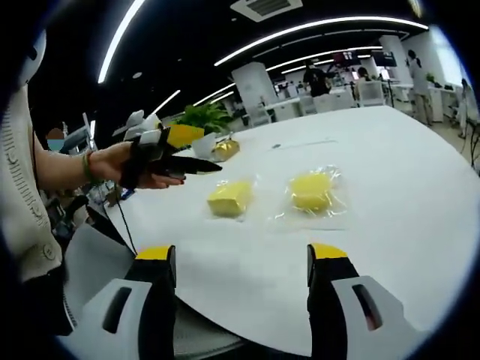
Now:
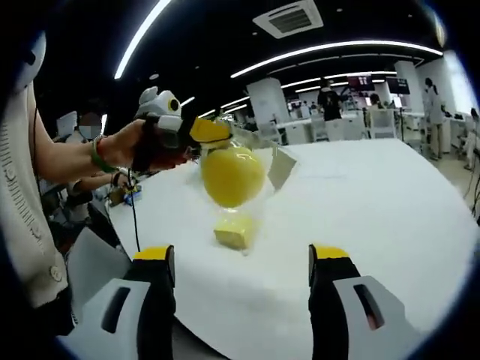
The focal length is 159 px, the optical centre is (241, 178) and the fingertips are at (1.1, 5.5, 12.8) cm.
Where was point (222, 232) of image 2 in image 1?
[215, 201]
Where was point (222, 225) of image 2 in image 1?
[214, 194]
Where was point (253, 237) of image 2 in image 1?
[246, 202]
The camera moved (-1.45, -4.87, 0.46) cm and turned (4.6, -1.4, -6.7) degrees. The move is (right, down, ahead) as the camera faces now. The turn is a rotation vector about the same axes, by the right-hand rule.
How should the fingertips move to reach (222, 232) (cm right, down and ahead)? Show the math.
In image 1: (215, 201)
Lens distortion: too large to triangulate
Estimated depth ≈ 34.4 cm
Right of the camera ≈ -4.3 cm
Down from the camera ≈ 12.5 cm
From the fingertips = (right, down, depth) - fingertips = (-4.3, 12.5, 34.4) - (1.1, 5.5, 12.8) = (-5.4, 7.0, 21.6) cm
Between the fingers? no
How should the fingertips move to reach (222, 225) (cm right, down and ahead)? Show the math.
In image 1: (214, 194)
Lens distortion: too large to triangulate
Estimated depth ≈ 36.0 cm
Right of the camera ≈ -4.4 cm
Down from the camera ≈ 11.1 cm
From the fingertips = (right, down, depth) - fingertips = (-4.4, 11.1, 36.0) - (1.1, 5.5, 12.8) = (-5.5, 5.6, 23.2) cm
Between the fingers? no
